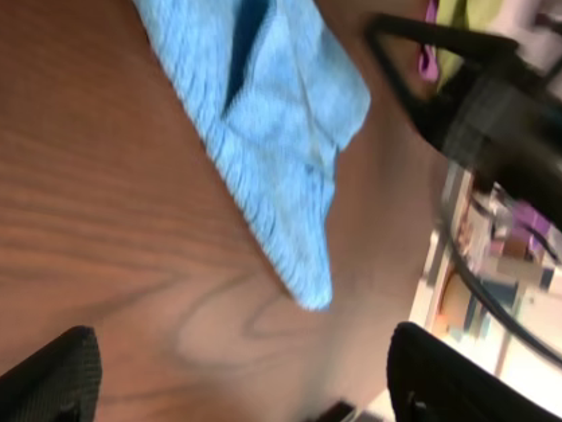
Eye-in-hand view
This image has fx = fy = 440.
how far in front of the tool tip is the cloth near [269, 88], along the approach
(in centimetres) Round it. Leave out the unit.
17
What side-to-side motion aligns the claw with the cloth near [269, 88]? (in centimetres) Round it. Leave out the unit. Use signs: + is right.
+2
